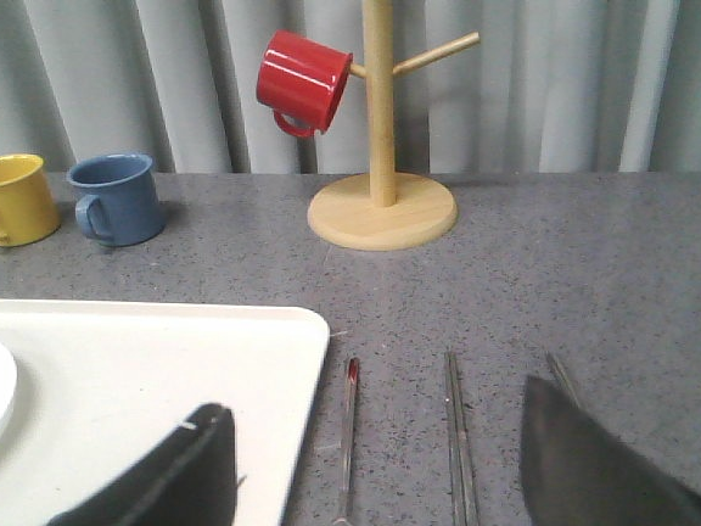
In a straight line, how far is the tray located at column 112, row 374 from the fingertips?
35.4 centimeters.
